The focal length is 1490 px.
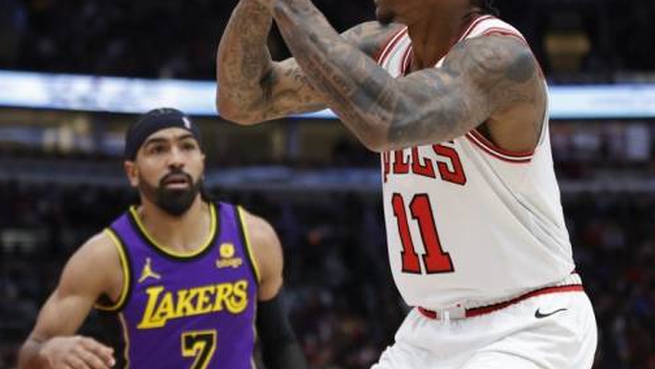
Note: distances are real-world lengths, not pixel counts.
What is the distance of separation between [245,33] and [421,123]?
3.01 feet

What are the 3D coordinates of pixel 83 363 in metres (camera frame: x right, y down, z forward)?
(-0.78, 0.57, 4.78)

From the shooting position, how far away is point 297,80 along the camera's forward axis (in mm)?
4767

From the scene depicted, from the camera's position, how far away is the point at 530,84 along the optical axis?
4122mm

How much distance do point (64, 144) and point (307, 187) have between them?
5.03m

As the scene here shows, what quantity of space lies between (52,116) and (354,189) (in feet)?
20.6

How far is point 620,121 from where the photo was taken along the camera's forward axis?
2717 cm

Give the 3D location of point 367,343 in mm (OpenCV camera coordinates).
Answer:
(614, 2417, 22672)

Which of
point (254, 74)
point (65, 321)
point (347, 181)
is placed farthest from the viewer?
point (347, 181)

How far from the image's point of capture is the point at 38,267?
24.5m

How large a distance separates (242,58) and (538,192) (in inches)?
40.8

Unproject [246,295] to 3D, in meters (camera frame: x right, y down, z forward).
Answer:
(-0.34, 0.47, 6.26)

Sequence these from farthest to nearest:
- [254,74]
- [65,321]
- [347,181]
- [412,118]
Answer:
[347,181] → [65,321] → [254,74] → [412,118]

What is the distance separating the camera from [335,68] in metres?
3.86

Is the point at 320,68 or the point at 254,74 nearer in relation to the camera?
the point at 320,68

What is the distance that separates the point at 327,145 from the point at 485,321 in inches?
1046

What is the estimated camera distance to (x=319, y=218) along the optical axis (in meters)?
27.5

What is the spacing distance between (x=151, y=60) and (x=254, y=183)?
3.02 meters

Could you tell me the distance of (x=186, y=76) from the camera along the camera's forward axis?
26.7 meters

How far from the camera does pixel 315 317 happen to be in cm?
2335

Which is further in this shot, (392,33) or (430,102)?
(392,33)

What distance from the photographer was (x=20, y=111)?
2674 centimetres

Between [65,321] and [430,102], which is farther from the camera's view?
[65,321]
